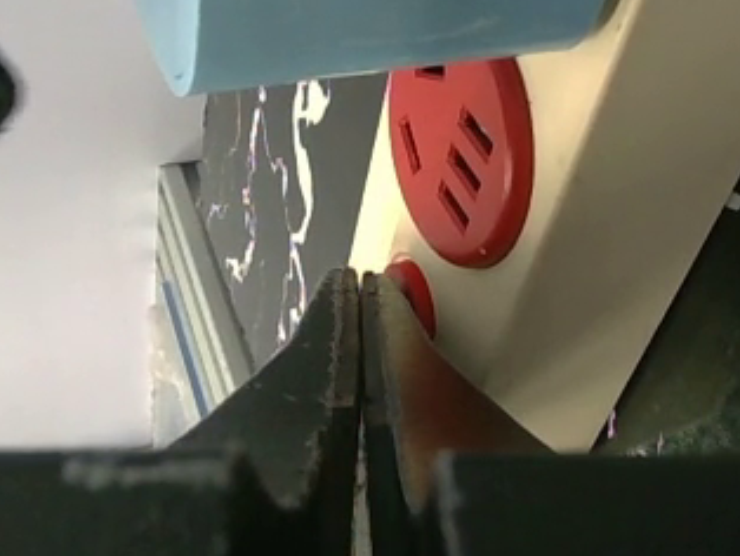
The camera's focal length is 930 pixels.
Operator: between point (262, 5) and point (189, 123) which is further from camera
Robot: point (189, 123)
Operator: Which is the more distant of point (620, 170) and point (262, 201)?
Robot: point (262, 201)
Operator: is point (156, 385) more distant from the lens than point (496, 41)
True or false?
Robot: true
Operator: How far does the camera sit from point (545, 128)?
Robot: roughly 107 mm
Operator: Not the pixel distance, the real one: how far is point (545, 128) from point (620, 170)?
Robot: roughly 10 mm
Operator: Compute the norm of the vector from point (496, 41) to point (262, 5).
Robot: roughly 25 mm
